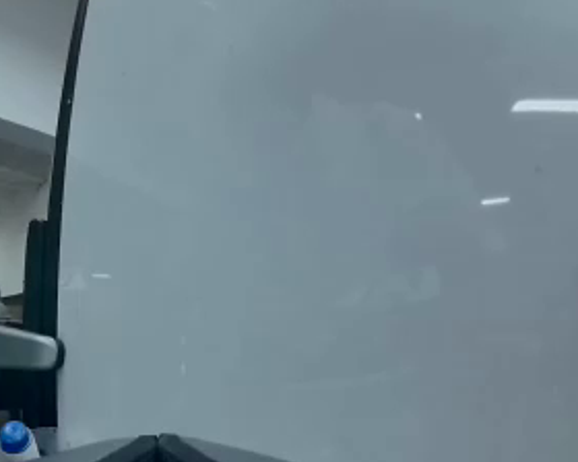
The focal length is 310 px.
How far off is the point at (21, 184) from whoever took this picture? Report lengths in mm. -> 3291 millimetres
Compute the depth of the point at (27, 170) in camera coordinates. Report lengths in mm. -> 2930 millimetres
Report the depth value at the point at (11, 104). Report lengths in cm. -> 126.4 centimetres
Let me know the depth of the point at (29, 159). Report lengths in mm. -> 2941 millimetres
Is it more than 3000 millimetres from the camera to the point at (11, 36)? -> no
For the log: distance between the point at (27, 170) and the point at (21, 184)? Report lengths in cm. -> 63.5 centimetres
